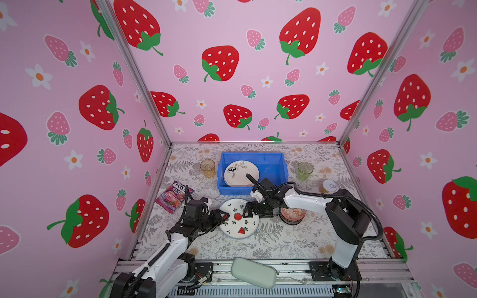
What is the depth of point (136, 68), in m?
0.86
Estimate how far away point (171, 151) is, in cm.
120.1
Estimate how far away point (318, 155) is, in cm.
117.7
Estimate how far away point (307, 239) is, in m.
0.84
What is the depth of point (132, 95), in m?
0.90
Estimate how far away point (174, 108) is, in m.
1.07
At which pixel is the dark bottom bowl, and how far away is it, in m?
(289, 222), 0.816 m
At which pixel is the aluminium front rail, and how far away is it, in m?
(287, 270), 0.773 m
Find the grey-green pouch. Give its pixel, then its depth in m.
(251, 271), 0.733 m
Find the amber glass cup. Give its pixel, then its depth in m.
(208, 169), 0.977 m
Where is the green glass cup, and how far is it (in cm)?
(303, 173), 98.6 cm
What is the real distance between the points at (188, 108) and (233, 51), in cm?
41.9
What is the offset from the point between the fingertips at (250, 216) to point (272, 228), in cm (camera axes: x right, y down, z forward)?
10.6, 5.8, 0.1
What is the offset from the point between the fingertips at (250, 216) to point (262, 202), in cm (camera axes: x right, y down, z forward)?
5.2, -8.9, -8.4
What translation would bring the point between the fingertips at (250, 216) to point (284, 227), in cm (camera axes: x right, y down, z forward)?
16.4, 5.5, 0.3
